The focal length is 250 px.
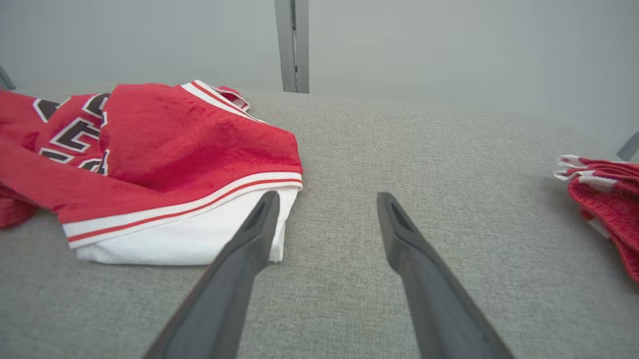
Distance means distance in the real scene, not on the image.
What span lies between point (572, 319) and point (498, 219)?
7.7 centimetres

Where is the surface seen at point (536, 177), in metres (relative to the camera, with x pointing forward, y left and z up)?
(0.236, -0.216, 0.001)

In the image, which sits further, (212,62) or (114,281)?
(212,62)

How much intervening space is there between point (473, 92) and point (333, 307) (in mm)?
666

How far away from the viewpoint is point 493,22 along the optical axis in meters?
0.515

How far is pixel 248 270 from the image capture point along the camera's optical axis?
7.5cm

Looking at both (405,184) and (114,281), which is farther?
(405,184)

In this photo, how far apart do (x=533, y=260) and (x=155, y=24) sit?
33.59 inches

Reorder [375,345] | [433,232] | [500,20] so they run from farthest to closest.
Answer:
1. [500,20]
2. [433,232]
3. [375,345]

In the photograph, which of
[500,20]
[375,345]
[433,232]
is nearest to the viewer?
[375,345]

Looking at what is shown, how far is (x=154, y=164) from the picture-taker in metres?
0.191

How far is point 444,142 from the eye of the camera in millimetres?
277

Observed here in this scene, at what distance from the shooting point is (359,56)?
1.973 feet

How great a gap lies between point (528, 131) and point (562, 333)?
0.266m

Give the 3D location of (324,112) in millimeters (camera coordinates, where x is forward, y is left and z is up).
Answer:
(332, -9, 88)

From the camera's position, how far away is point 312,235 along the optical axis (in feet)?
0.592

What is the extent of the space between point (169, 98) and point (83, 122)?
80 mm

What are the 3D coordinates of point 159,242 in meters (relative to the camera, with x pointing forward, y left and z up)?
(0.164, 0.106, -0.043)

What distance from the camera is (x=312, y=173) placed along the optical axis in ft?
0.759

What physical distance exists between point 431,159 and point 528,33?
527mm

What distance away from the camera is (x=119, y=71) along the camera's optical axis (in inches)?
27.73

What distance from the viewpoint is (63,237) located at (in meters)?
0.181

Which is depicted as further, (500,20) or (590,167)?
(500,20)
